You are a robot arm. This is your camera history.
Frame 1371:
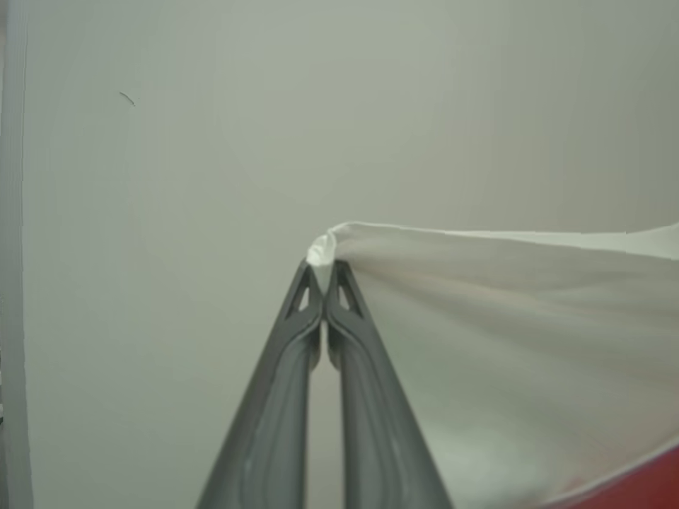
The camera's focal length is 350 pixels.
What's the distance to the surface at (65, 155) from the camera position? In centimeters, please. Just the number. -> 34.7
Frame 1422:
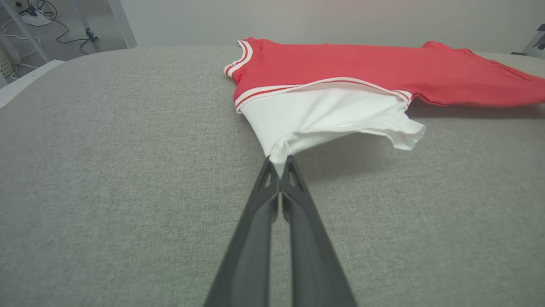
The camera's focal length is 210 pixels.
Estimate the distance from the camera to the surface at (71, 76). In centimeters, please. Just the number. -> 24.7
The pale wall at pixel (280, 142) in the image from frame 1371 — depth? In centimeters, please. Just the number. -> 35.7
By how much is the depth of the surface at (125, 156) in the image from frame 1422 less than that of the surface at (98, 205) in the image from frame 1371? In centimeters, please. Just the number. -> 18.2
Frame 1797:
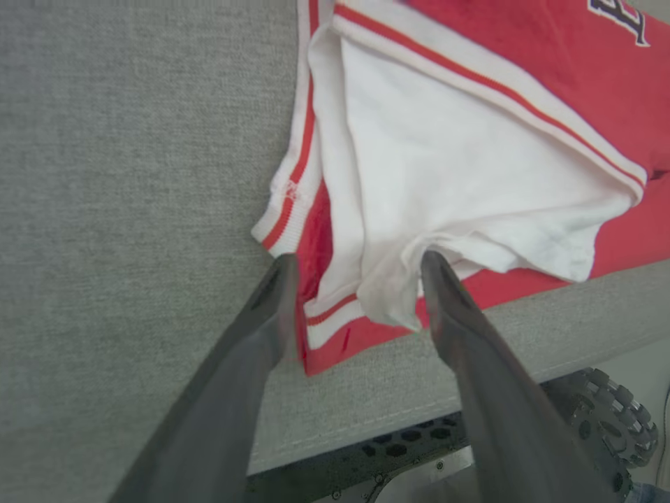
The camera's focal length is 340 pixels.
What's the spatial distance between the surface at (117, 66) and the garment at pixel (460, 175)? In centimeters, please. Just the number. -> 12.5
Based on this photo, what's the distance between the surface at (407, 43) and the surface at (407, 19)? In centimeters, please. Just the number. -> 1.0
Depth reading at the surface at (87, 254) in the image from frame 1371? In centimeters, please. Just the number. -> 35.1
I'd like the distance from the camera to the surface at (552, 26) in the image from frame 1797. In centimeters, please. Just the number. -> 15.2
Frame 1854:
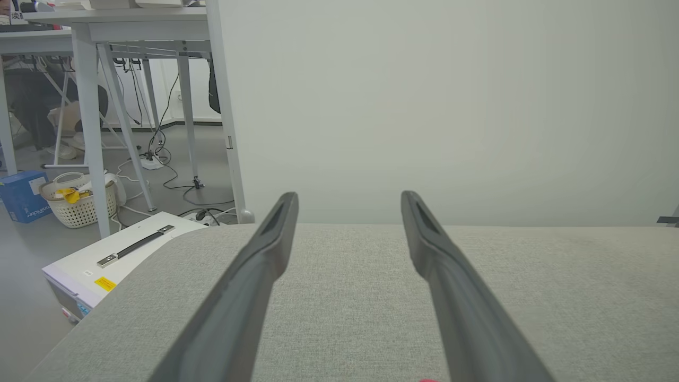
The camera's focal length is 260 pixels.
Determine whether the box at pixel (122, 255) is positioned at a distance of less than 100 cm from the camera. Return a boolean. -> True
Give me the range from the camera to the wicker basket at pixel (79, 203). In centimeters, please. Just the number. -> 93.5
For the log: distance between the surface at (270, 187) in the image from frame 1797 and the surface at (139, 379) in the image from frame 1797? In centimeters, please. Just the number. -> 7.3
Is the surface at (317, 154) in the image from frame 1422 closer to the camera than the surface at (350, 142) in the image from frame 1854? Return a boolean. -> True
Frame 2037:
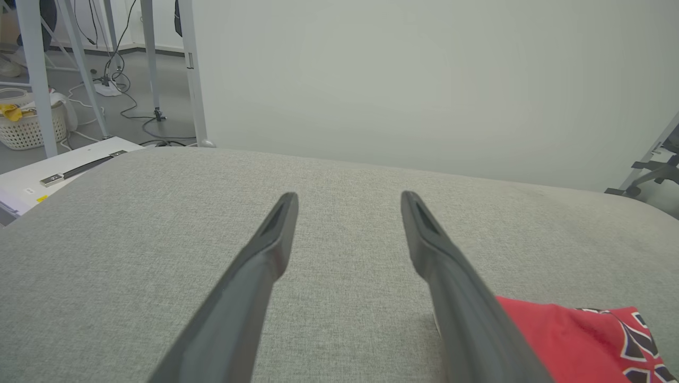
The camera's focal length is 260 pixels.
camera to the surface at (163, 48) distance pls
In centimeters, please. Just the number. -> 218.2
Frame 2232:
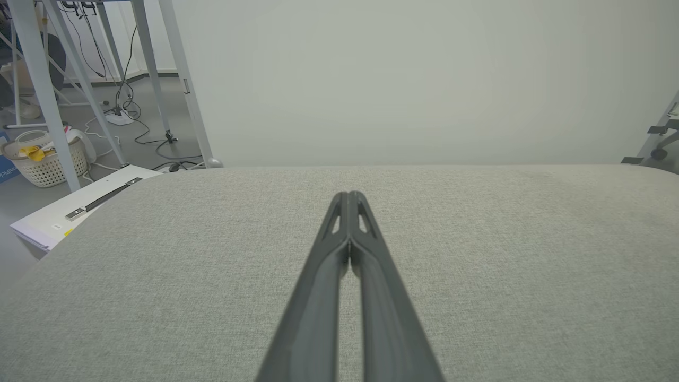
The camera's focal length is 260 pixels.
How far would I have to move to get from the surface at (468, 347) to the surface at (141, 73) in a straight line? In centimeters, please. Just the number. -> 300.3
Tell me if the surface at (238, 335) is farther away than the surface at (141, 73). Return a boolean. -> False
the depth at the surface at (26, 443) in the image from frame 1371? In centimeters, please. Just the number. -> 24.2
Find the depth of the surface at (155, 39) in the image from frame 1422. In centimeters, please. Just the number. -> 45.9
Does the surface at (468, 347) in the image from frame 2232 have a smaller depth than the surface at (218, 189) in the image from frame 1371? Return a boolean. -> True
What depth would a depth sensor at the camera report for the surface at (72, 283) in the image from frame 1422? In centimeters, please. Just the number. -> 11.3
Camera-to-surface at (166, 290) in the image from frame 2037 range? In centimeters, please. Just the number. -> 19.8
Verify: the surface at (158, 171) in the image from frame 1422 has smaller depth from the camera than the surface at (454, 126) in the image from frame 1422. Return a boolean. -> True
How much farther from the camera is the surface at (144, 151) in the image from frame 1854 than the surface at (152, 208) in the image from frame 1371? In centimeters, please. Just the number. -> 139.6
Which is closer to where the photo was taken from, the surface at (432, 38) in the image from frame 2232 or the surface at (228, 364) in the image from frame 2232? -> surface at (228, 364) in the image from frame 2232
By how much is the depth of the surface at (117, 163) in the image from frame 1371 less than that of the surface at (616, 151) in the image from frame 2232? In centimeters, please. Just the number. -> 26.8
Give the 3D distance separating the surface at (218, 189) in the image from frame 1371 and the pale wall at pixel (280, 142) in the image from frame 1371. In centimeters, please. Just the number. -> 8.2
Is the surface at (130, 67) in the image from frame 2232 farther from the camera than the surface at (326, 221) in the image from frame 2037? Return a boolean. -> True
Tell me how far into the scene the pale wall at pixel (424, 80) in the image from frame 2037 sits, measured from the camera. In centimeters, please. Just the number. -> 51.8
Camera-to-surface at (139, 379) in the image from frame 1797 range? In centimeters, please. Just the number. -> 10.9
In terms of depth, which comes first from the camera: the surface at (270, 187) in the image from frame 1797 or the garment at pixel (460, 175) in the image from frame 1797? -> surface at (270, 187) in the image from frame 1797
